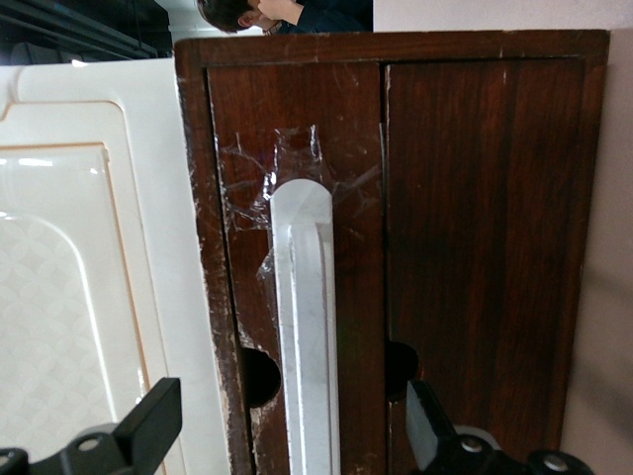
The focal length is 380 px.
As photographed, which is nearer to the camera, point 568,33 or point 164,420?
point 164,420

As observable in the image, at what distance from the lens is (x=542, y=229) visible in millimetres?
210

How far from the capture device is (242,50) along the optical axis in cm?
17.1

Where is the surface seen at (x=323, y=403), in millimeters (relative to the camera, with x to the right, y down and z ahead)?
(2, 78, 187)

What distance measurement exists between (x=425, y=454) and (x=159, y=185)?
6.45 inches

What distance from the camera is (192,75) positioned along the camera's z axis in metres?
0.172

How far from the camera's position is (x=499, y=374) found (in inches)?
9.08

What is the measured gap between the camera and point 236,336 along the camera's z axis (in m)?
0.211

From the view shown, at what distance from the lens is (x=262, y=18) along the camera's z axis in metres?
1.198

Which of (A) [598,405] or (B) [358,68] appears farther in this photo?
(A) [598,405]

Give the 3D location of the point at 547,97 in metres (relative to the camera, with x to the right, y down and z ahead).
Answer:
(0.113, -0.073, 0.190)

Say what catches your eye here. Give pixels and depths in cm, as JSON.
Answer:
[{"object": "cream panel", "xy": [80, 298], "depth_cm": 20.4}, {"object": "long white bar handle", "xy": [308, 328], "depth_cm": 17.3}]

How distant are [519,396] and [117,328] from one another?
0.242 meters

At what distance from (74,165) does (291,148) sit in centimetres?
10.6

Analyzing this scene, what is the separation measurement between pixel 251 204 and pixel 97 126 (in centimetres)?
8.1

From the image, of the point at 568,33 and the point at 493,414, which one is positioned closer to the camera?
the point at 568,33

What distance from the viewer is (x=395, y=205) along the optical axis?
19.7 cm

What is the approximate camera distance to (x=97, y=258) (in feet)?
0.652
